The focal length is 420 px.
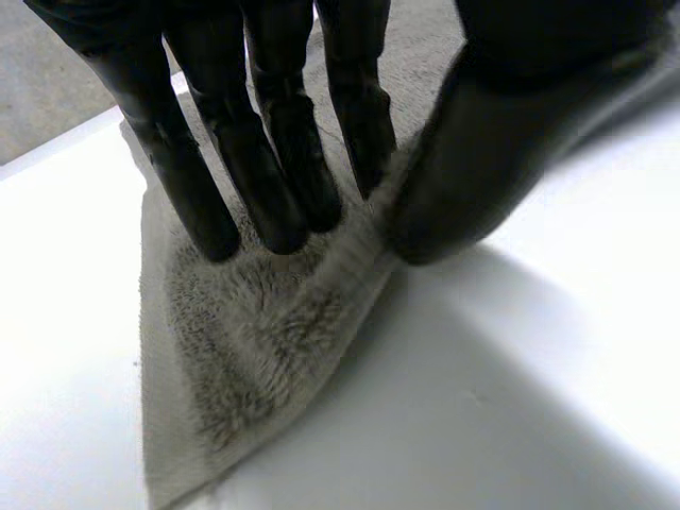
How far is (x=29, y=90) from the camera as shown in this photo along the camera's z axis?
21.72 inches

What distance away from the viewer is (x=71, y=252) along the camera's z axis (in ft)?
0.92

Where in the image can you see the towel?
(244, 351)

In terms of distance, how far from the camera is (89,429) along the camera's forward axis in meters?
0.17

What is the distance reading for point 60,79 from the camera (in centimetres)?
56.0

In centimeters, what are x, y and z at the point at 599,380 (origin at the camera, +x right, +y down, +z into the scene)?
(7.5, 3.6, 12.0)

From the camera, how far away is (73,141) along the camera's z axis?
54.1 cm

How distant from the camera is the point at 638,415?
11.2 centimetres

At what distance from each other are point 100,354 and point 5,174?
0.47 meters

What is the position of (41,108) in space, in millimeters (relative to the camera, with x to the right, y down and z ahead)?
(-410, -205, 567)

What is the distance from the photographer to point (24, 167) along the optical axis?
1.717 feet

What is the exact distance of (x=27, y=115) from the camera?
1.846ft
